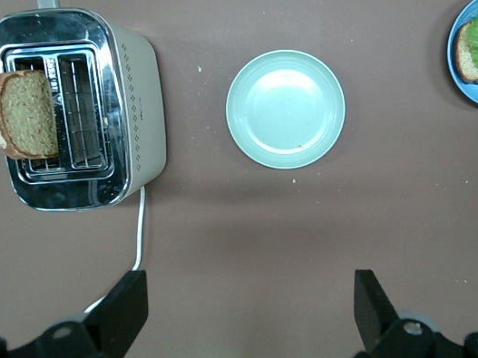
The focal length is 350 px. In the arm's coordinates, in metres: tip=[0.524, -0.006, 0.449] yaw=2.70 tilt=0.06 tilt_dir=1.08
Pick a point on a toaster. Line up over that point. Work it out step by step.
Toaster: pixel (99, 65)
Spot straight below the gripper: (269, 141)
Gap right in the image ≈ -0.197 m
Gap up in the image ≈ 0.122 m
Image right, in the arm's axes = (cos(yaw), sin(yaw)) = (cos(2.70), sin(2.70)) = (-0.904, 0.427)
Image up, in the arm's axes = (-sin(yaw), cos(yaw)) = (-0.427, -0.904)
Move = gap right · image right + gap up · image up = -0.197 · (-0.904, 0.427) + 0.122 · (-0.427, -0.904) = (0.126, -0.194) m
Target = tip + move = (0.524, -0.006) + (0.126, -0.194) = (0.650, -0.200) m
Length of the move = √(0.126² + (-0.194)²) = 0.231 m
Lined up before moving (within 0.02 m)? 0.231 ≥ 0.02, so no
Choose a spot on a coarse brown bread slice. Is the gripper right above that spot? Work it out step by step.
Coarse brown bread slice: pixel (18, 97)
Spot straight below the gripper: (269, 141)
Gap right in the image ≈ -0.280 m
Gap up in the image ≈ 0.087 m
Image right, in the arm's axes = (cos(yaw), sin(yaw)) = (cos(2.70), sin(2.70)) = (-0.904, 0.427)
Image up, in the arm's axes = (-sin(yaw), cos(yaw)) = (-0.427, -0.904)
Move = gap right · image right + gap up · image up = -0.280 · (-0.904, 0.427) + 0.087 · (-0.427, -0.904) = (0.216, -0.198) m
Target = tip + move = (0.524, -0.006) + (0.216, -0.198) = (0.740, -0.204) m
Length of the move = √(0.216² + (-0.198)²) = 0.293 m
Lined up (within 0.02 m)? 0.293 ≥ 0.02, so no
